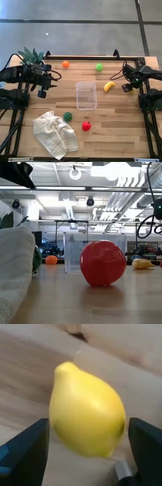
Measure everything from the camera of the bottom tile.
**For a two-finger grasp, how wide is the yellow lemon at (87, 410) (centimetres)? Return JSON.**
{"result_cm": 4.7}

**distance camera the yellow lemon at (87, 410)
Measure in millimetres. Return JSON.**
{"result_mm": 106}

